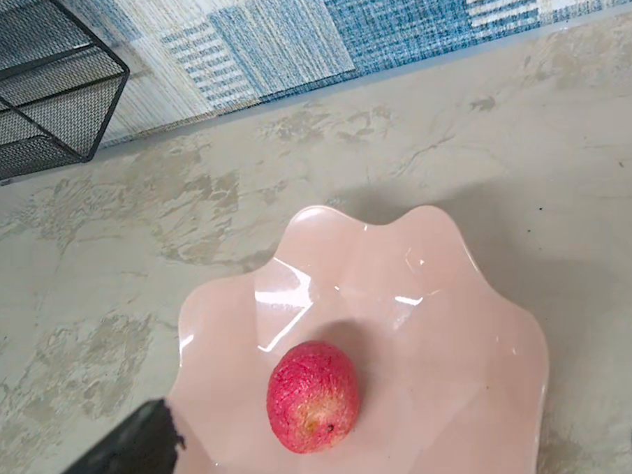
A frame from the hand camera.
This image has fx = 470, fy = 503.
Q: Need to know the nearer one: the spot at x=68, y=431 or the spot at x=447, y=230.
A: The spot at x=447, y=230
Q: Does the camera see the spot at x=458, y=197 from a shorter distance than the spot at x=376, y=459?
A: No
Q: Which object has the greater depth, the spot at x=604, y=396 or the spot at x=361, y=391?
A: The spot at x=361, y=391
Q: What distance separates the spot at x=586, y=314 from the camera in mm?
A: 278 millimeters
Q: Measure the spot at x=376, y=459 to the spot at x=604, y=396, straight line. Report lengths in mm.
A: 138 millimeters
Q: I want to know how far the spot at x=68, y=431 is from the spot at x=447, y=230. Report lengths in mm.
A: 353 millimeters
Q: distance from the spot at x=586, y=314 to the spot at x=458, y=197 in mm?
A: 129 millimeters
